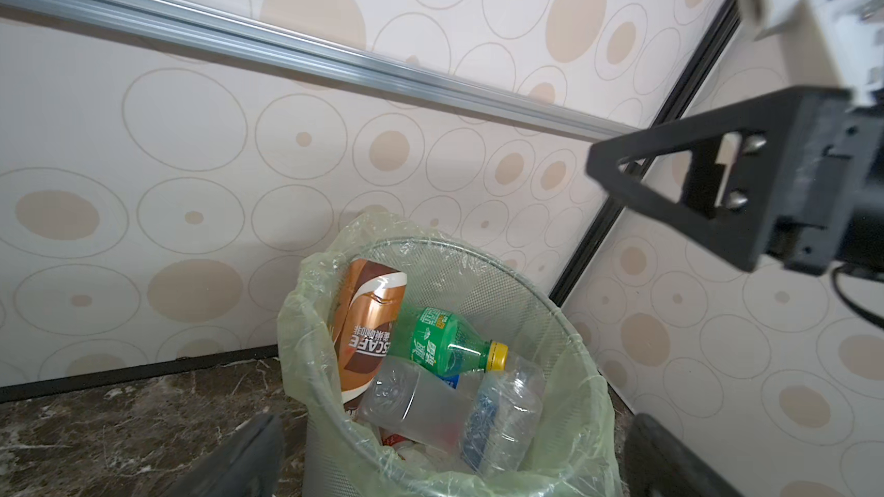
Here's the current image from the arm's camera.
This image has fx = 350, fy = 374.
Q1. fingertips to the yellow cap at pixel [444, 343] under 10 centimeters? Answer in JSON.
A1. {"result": false}

